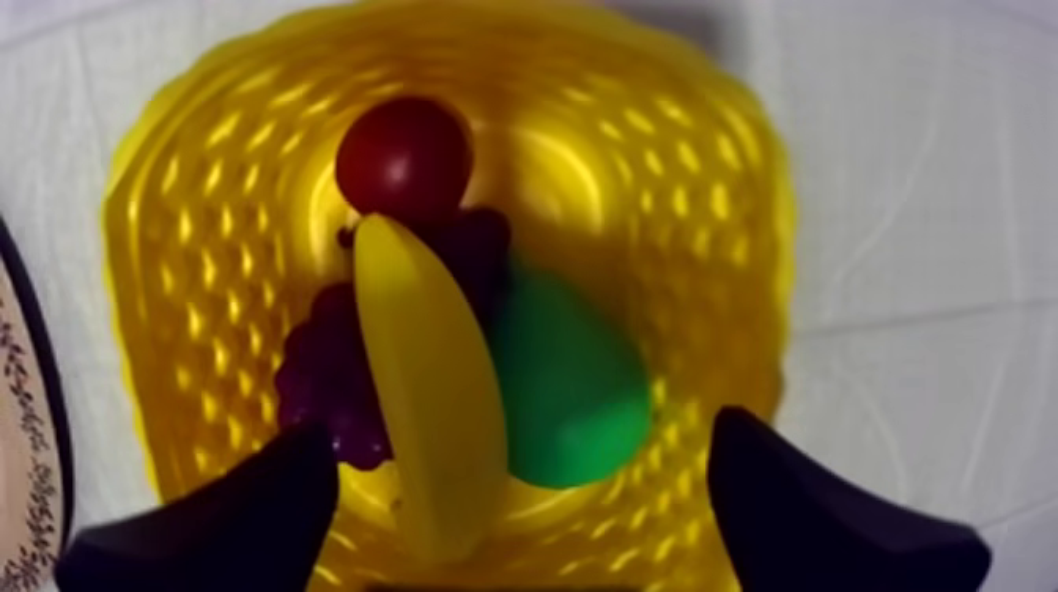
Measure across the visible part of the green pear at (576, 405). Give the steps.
Physical span ≈ 7.9 cm
Endpoints: (556, 279), (589, 484)
Span in the image = √((589 - 556)² + (484 - 279)²) = 208 px
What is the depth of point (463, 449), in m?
0.172
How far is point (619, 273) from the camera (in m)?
0.248
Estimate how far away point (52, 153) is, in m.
0.210
